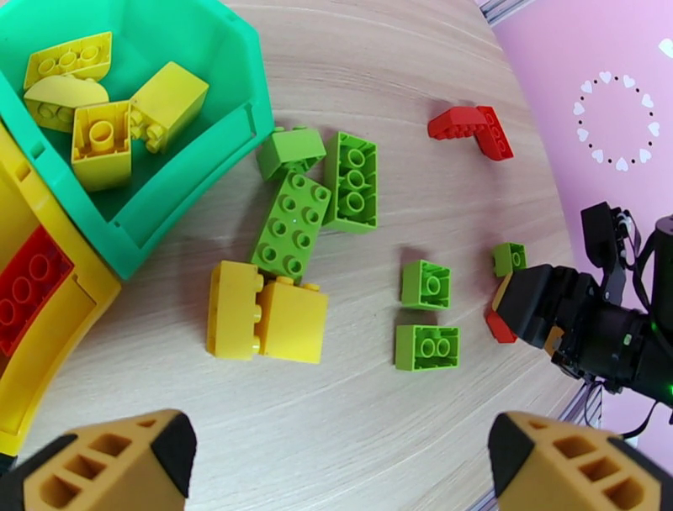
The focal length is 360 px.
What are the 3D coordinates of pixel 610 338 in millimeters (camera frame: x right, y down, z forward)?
(187, 53, 184)

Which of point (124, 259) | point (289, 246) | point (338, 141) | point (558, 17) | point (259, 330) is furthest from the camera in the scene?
point (558, 17)

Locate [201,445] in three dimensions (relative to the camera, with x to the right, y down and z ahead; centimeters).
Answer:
(-8.0, 10.6, 17.2)

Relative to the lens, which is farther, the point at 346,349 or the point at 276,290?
the point at 346,349

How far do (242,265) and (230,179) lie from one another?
2.60 inches

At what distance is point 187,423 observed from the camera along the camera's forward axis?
0.086 m

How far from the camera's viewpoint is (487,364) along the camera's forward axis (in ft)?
0.986

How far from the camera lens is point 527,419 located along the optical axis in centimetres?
8.1

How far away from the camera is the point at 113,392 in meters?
0.153

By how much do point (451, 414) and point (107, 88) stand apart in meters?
0.359

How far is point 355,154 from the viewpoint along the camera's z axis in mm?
235

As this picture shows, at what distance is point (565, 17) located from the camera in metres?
0.392

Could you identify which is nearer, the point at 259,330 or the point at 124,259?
the point at 124,259

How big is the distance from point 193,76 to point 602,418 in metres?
0.785

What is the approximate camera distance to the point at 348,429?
221 millimetres

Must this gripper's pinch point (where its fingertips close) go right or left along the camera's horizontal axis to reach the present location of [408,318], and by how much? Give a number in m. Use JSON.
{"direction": "right", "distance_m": 0.049}

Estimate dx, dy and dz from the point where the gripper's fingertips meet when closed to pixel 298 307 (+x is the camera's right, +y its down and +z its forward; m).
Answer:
(-0.024, -0.025, 0.095)

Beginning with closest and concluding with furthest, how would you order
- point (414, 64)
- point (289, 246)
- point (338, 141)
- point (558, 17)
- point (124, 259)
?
point (124, 259) < point (289, 246) < point (338, 141) < point (414, 64) < point (558, 17)

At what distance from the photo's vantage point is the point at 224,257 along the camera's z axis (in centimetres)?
19.9

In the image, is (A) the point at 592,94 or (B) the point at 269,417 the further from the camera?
(A) the point at 592,94

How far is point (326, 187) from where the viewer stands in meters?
0.230

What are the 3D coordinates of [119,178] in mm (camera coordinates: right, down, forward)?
(-116, -44, 155)

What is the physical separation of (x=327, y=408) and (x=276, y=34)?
286 millimetres

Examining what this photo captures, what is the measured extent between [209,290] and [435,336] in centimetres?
16.3

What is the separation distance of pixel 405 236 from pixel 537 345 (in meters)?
0.132

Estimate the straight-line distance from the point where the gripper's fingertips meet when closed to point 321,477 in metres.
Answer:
0.150

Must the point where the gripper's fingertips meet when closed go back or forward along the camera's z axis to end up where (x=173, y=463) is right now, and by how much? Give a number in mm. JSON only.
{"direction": "back", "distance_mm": 17}
